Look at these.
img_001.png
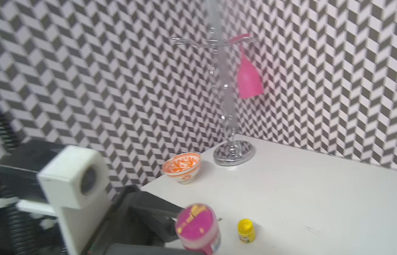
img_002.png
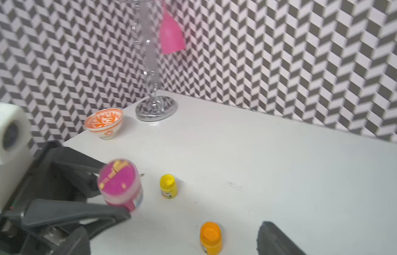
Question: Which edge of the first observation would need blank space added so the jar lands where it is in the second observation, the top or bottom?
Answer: bottom

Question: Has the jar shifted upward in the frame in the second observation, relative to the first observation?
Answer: yes

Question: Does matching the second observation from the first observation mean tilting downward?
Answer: yes

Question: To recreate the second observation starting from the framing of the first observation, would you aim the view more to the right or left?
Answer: right

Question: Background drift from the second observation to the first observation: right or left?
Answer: right

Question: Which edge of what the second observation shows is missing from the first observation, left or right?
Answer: right

